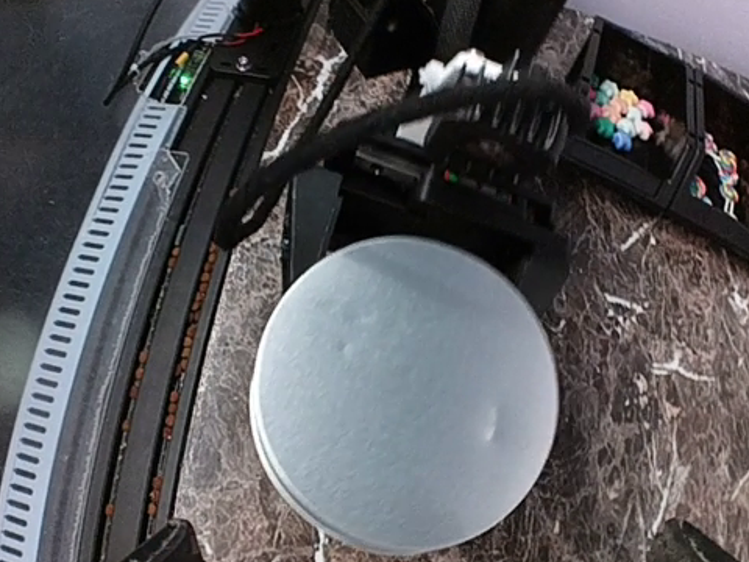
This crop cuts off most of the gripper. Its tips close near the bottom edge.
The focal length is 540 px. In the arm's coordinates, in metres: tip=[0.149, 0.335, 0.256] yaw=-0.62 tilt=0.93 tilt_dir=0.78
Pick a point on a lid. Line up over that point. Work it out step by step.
Lid: at (401, 395)
Where the gripper would land: (399, 553)
Error right in the image ≈ 0.000 m
Error up in the image ≈ 0.041 m
Image right, in the arm's axes = (cos(yaw), sin(yaw)) = (cos(-0.62), sin(-0.62)) = (0.814, -0.581)
Image up, in the arm's axes = (-sin(yaw), cos(yaw)) = (0.581, 0.814)
Move = error right × image right + error up × image up = 0.000 × (0.814, -0.581) + 0.041 × (0.581, 0.814) = (0.024, 0.033) m
Target = tip + move = (0.149, 0.335) + (0.024, 0.033) = (0.173, 0.368) m
Length of the move = √(0.024² + 0.033²) = 0.041 m
Lined up already (within 0.02 m)? 0.041 ≥ 0.02, so no
